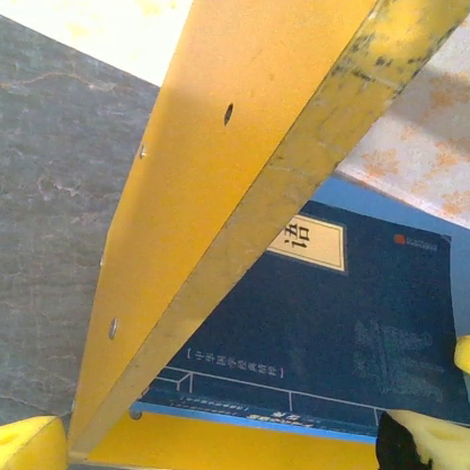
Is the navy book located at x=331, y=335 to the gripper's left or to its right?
Confirmed: right.
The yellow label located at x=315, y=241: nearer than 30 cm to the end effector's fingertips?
Yes.
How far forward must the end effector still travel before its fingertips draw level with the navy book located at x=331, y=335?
12.5 cm or so.
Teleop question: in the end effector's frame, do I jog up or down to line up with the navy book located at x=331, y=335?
It's down.
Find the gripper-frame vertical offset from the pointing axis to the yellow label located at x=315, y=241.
Move 2.5 cm down.
